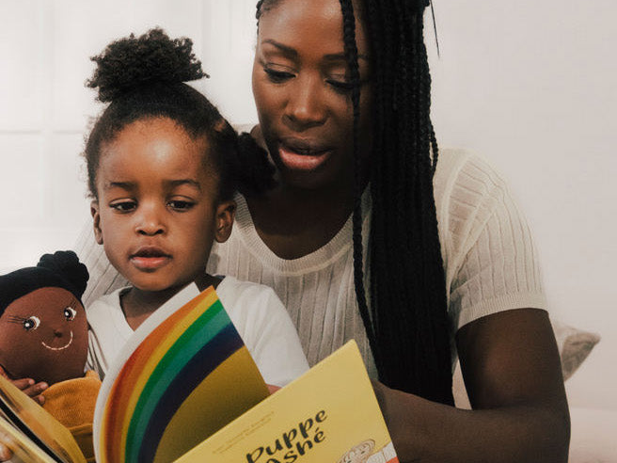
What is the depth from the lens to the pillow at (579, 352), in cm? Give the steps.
Edge pixels: (565, 324), (566, 382)
Physical span across the line of sight ~ 6.3 cm
Span in the image = sqrt((566 - 565)**2 + (382 - 324)**2) = 58 px
Focal length ~ 1030 px
Depth = focal length * physical span / span in the image = 1030 * 6.3 / 58 = 111.9 cm
